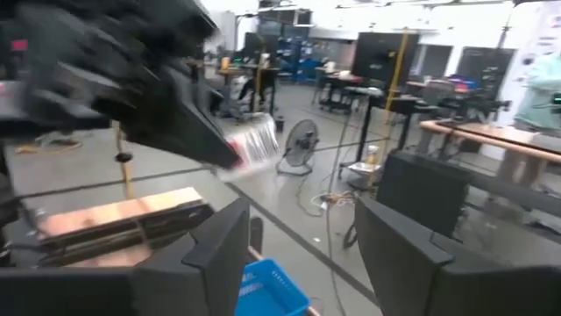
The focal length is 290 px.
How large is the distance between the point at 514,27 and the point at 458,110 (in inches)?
87.04

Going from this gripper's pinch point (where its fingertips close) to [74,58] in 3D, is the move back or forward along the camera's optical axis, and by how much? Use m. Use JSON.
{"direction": "forward", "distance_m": 0.037}

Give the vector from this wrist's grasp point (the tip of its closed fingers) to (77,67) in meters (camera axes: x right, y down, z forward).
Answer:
(-0.119, -0.068, 0.042)

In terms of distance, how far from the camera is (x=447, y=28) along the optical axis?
4.28 metres

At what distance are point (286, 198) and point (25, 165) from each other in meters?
2.36

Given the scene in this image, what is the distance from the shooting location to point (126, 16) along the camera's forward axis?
0.664 ft

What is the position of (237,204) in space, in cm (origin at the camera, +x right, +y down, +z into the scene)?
(-1.4, 1.5, 9.5)

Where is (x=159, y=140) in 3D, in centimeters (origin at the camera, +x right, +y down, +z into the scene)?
(-8.5, -1.4, 20.3)

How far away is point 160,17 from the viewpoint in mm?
206

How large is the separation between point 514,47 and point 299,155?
328.9 cm

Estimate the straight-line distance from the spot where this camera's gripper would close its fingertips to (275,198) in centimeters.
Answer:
251.9

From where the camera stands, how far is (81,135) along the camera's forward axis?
3400 millimetres

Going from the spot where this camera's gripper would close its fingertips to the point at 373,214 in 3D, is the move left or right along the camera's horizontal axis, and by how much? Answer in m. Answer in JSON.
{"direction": "right", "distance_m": 0.019}

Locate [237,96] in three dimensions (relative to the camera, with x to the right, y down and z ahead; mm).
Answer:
(-714, -1085, 4954)

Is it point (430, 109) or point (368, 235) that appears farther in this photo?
point (430, 109)

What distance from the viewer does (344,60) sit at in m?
5.06

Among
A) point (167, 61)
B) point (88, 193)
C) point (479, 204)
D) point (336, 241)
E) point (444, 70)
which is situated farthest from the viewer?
point (444, 70)

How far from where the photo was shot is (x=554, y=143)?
206.6cm

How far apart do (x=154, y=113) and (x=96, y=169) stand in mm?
2891

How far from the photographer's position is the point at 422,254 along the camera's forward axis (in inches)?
2.57

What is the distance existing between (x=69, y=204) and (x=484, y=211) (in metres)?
3.58

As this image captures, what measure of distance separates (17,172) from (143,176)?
0.98 meters

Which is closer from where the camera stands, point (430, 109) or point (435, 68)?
point (430, 109)

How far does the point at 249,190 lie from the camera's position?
2.70 metres

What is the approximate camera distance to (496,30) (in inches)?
153.68

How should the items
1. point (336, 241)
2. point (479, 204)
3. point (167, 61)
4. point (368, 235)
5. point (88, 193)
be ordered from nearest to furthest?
point (368, 235)
point (167, 61)
point (336, 241)
point (88, 193)
point (479, 204)

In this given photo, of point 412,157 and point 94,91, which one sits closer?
point 94,91
